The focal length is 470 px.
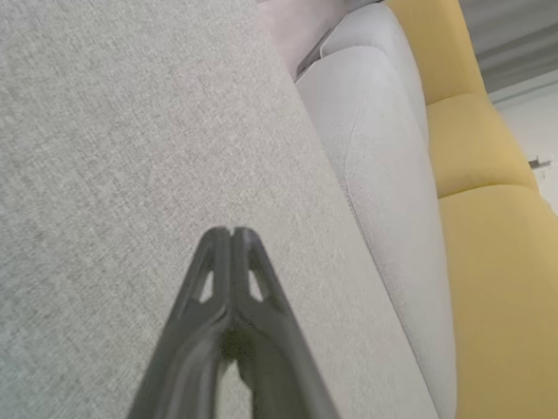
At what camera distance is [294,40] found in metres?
1.893

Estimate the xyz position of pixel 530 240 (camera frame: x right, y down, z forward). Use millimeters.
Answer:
(673, 84, 1321)

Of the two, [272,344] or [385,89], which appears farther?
[385,89]

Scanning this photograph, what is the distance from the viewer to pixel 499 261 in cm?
129.2

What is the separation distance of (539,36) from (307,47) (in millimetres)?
2060

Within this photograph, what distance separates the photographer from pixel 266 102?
30.4 cm

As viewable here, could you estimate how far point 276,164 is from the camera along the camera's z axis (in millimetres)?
287

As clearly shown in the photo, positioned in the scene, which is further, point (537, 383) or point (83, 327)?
point (537, 383)

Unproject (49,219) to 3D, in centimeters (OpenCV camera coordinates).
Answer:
(-6.8, 0.3, 13.2)

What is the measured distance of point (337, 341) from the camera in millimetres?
287

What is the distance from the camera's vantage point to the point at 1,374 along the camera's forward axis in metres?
0.111

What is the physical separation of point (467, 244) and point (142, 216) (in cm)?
139.1

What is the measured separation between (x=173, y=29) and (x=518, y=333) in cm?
105.8

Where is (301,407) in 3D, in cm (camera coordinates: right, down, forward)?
(0.3, 2.7, 6.3)

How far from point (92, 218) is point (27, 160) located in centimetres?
2.7

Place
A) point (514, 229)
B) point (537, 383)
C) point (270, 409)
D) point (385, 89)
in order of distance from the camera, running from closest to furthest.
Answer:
1. point (270, 409)
2. point (537, 383)
3. point (385, 89)
4. point (514, 229)

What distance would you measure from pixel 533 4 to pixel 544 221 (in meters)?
2.403

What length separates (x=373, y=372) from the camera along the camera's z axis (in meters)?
0.332

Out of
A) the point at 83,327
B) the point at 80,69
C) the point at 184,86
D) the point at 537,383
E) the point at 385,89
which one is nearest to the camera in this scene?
the point at 83,327

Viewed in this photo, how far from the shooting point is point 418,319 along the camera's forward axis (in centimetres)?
74.6

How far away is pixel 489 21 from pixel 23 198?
3.691 meters

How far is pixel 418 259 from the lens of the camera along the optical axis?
78.8 cm

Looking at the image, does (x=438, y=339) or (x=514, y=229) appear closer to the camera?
(x=438, y=339)
